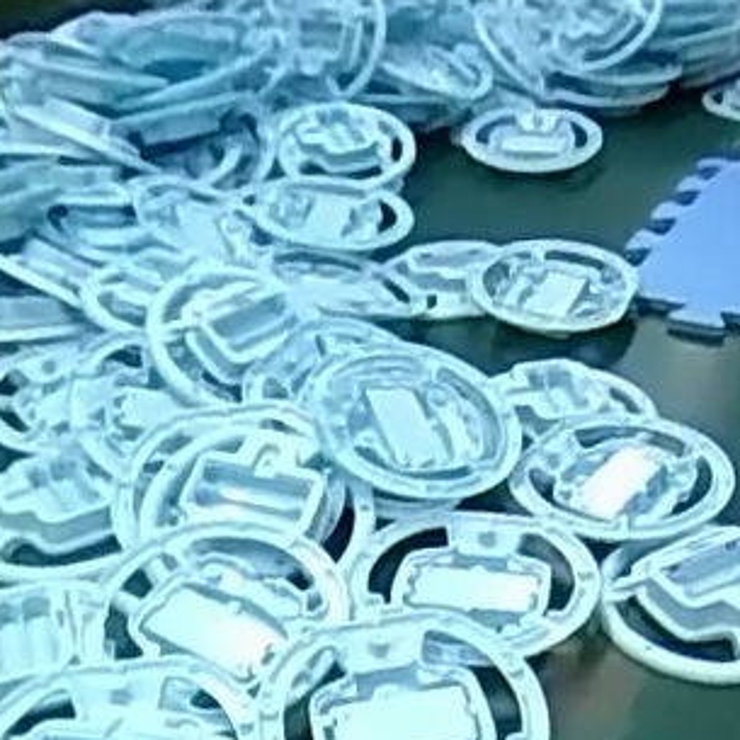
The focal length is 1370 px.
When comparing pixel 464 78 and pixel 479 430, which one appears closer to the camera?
pixel 479 430

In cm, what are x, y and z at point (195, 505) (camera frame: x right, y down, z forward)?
(-7.7, 6.0, 61.0)

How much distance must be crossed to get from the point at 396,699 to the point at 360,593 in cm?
6.8

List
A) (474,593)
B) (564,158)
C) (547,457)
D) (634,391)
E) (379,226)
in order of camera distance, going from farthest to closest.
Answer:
(564,158) > (379,226) > (634,391) > (547,457) > (474,593)

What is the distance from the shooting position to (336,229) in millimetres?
899

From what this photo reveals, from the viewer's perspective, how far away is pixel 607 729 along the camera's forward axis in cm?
52.7

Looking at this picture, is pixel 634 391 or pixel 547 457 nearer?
pixel 547 457

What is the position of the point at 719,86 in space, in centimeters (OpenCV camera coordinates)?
(31.5, -25.7, 121.9)

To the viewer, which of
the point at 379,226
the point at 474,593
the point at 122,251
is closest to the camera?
the point at 474,593

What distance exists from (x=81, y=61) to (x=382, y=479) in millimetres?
489

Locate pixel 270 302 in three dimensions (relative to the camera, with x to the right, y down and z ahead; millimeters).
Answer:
(-53, -37, 749)

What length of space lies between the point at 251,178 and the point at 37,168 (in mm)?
167

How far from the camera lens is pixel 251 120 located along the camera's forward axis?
103.6cm

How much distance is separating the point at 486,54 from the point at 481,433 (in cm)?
61.1

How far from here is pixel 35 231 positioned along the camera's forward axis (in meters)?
0.813

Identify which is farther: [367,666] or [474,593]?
[474,593]

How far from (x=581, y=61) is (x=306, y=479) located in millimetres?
678

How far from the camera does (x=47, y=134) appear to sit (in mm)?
886

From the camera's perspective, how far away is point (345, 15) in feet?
3.618

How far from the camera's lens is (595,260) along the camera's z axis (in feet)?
2.856

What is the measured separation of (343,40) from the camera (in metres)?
1.090

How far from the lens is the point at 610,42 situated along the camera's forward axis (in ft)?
3.811

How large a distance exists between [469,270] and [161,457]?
280 millimetres
